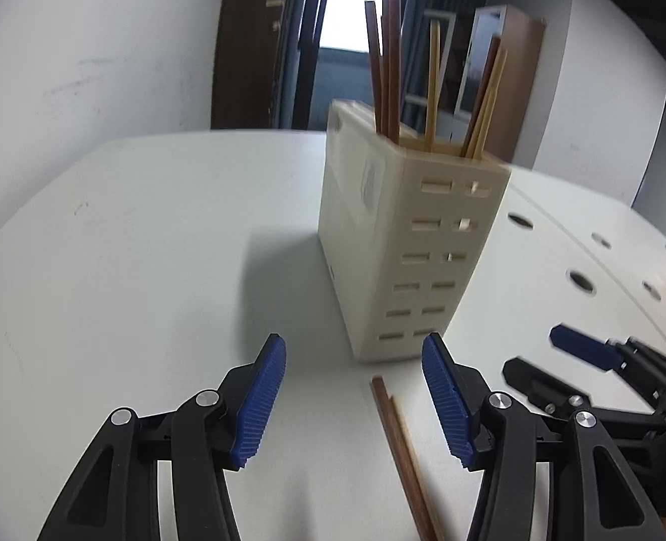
| distance from camera to the spot at pixel (x=431, y=16) (m) | 2.13 |
| the spot at pixel (x=317, y=10) depth from viewpoint (m) | 2.24 |
| the spot at pixel (x=352, y=77) depth (m) | 2.76 |
| camera range to the spot at pixel (x=440, y=322) (m) | 0.21 |
